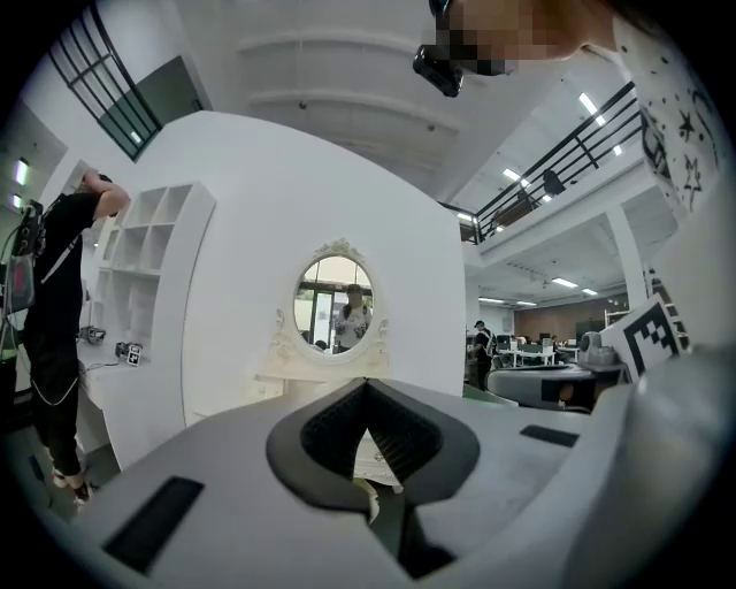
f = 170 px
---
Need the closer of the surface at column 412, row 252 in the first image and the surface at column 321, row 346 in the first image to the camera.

the surface at column 321, row 346 in the first image

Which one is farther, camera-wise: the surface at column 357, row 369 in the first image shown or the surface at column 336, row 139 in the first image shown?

the surface at column 336, row 139 in the first image shown

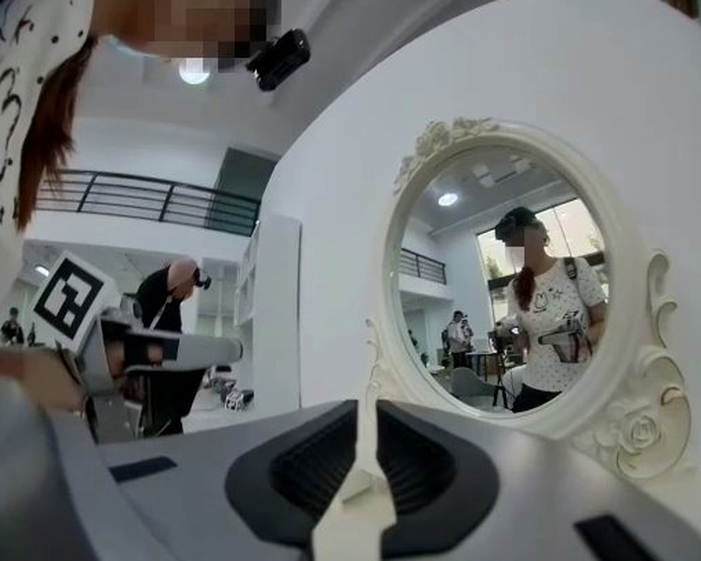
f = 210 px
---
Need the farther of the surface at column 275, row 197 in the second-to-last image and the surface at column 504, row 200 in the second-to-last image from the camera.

the surface at column 504, row 200 in the second-to-last image

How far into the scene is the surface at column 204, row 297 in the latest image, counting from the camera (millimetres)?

~2735 millimetres

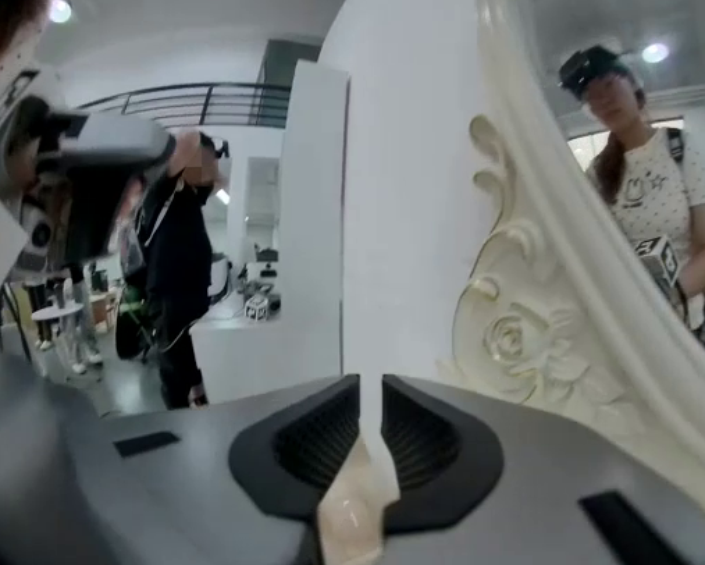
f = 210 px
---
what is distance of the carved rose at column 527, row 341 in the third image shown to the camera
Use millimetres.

~146 millimetres

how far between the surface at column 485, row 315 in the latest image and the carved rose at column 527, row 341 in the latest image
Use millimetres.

~52 millimetres

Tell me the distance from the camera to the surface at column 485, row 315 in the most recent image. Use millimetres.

~193 millimetres

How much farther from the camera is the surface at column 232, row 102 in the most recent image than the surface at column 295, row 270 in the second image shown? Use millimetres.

1115 millimetres

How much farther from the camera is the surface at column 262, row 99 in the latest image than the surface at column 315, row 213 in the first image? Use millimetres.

1425 millimetres

